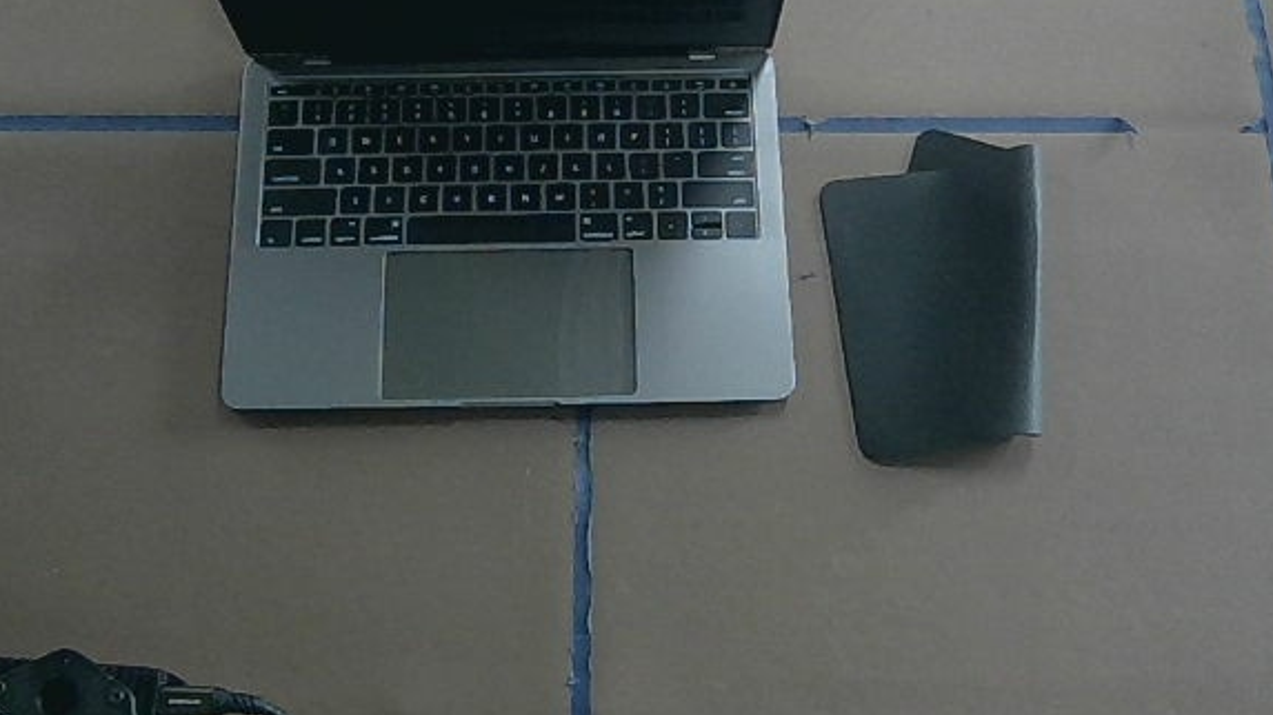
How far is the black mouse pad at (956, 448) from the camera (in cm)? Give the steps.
Opposite edges: (871, 462), (1040, 434)
Real size ≈ 9.0 cm
Size in the image = √((1040 - 871)² + (462 - 434)²) = 171 px
Focal length ≈ 1550 px
Distance from the camera = focal length · real size / size in the image = 1550 · 9.0 / 171 = 81.6 cm
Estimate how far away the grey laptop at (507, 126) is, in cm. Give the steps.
Opposite edges: (236, 126), (778, 126)
Real size ≈ 31.0 cm
Size in the image = 778 - 236 = 542 px
Distance from the camera = focal length · real size / size in the image = 1550 · 31.0 / 542 = 88.7 cm
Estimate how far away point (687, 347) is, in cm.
83.9
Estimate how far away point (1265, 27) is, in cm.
92.6
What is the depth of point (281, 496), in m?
0.820
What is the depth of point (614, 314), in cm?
85.1
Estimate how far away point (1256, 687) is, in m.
0.789
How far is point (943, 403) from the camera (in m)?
0.828
